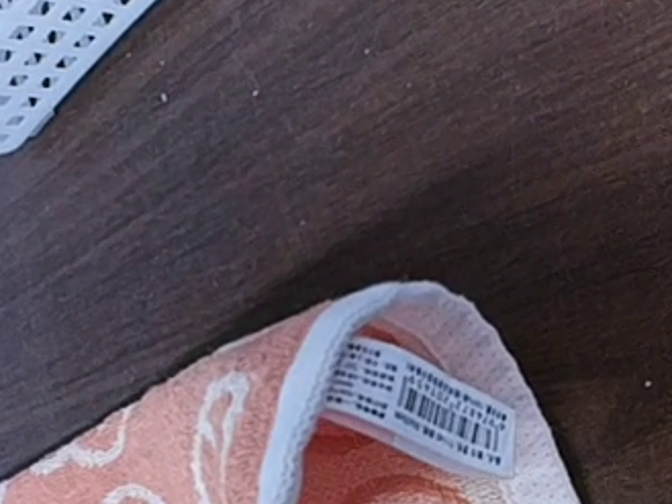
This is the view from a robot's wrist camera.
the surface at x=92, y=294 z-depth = 8.7 in
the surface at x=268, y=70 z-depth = 7.6 in
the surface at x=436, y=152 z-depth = 6.5 in
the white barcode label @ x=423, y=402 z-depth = 4.6 in
